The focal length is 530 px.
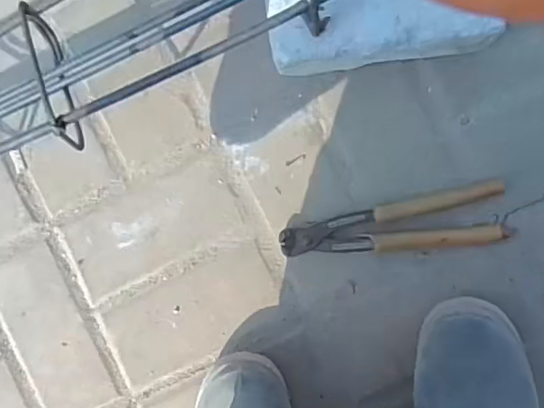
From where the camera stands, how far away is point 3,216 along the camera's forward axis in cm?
58.2

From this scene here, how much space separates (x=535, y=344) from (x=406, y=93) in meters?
0.274

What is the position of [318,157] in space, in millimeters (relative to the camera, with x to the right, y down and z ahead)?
(48, -48, 541)

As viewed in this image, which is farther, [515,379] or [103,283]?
[103,283]

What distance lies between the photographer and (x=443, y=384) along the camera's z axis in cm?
47.6

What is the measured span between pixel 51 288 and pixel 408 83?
442mm

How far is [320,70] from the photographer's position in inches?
20.21

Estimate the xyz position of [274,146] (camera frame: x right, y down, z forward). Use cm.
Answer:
(0.2, -6.0, 54.7)

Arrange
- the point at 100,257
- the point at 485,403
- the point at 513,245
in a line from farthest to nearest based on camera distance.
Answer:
the point at 100,257
the point at 513,245
the point at 485,403

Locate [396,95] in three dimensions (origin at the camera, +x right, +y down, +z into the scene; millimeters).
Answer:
(125, -109, 532)

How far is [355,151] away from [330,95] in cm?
6.2

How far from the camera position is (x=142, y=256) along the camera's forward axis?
1.865ft

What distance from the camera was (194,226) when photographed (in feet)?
1.836

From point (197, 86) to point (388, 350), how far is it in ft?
1.107

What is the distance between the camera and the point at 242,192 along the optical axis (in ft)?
1.807

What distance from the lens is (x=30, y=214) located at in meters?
0.583

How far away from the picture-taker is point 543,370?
51.2cm

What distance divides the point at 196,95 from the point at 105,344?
0.292 metres

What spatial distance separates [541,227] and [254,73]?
1.053 ft

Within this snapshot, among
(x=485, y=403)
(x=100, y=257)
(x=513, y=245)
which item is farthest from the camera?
(x=100, y=257)

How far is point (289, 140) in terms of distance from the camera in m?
0.545

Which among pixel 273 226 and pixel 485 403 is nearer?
pixel 485 403

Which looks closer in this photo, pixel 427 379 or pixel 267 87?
pixel 427 379
